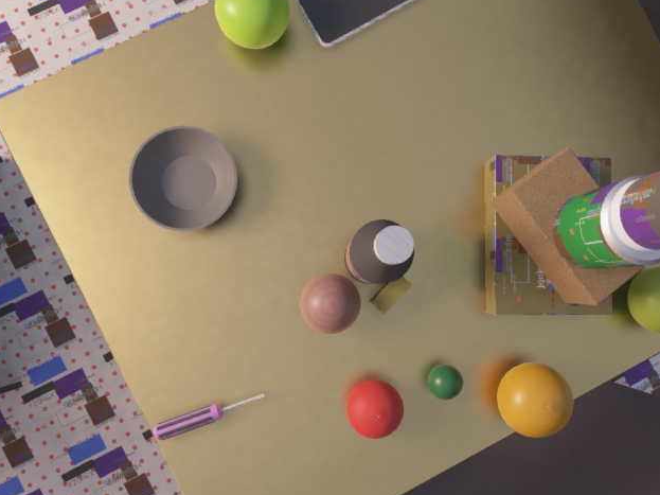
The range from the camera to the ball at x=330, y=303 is 25.0 in.
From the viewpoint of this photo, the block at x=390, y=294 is 26.5 in away.
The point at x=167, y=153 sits 27.5 in from the camera.
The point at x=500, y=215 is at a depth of 26.2 in.
